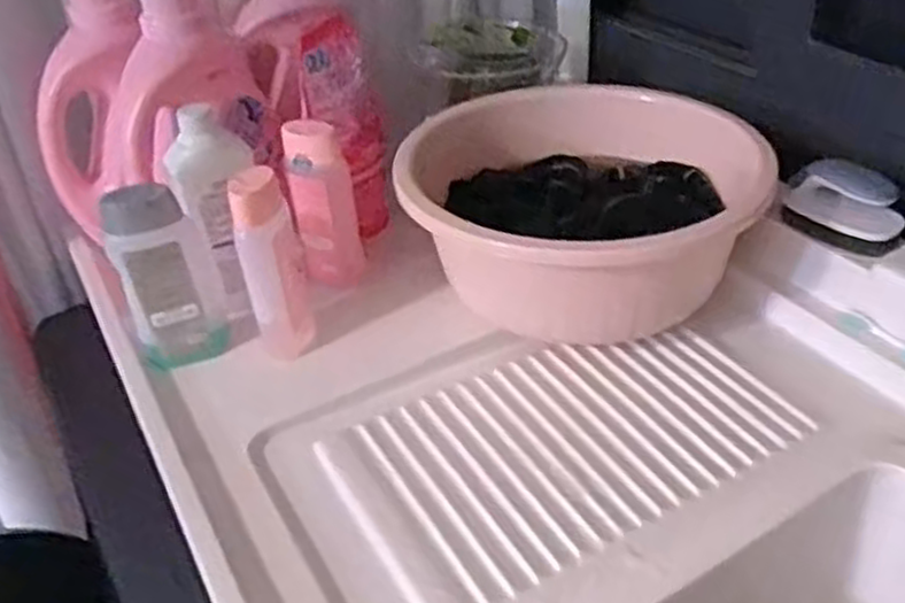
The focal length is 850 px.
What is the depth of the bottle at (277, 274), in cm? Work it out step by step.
Opposite edges: (246, 168), (298, 356)
Physical span ≈ 16.2 cm
Apparent span = √((298 - 246)² + (356 - 168)²) = 195 px
Distance = focal length · physical span / apparent span = 850 · 16.2 / 195 = 70.6 cm
